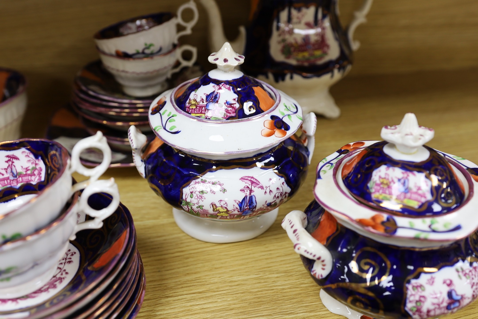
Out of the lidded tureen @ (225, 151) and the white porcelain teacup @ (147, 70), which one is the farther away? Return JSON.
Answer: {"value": "white porcelain teacup"}
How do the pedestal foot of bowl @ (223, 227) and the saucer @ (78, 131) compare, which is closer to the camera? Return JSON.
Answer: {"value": "pedestal foot of bowl"}
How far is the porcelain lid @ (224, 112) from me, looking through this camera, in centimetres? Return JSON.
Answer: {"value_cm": 54.4}
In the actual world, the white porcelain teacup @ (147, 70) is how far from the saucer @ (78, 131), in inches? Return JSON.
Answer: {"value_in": 4.0}
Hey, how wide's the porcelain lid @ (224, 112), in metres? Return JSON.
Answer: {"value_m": 0.132}
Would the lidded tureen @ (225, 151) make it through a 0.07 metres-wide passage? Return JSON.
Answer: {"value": false}
